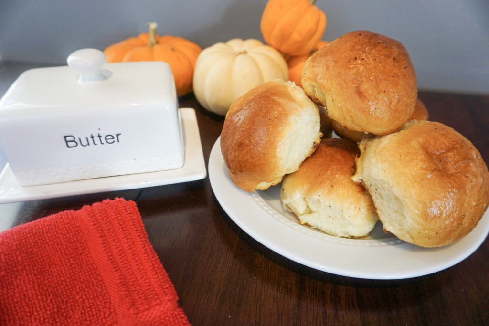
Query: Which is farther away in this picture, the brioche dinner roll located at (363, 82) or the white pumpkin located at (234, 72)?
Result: the white pumpkin
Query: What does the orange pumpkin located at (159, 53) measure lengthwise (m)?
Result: 0.093 m
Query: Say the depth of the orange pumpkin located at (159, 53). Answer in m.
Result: 0.432 m
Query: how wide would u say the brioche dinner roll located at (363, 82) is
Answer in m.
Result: 0.072 m
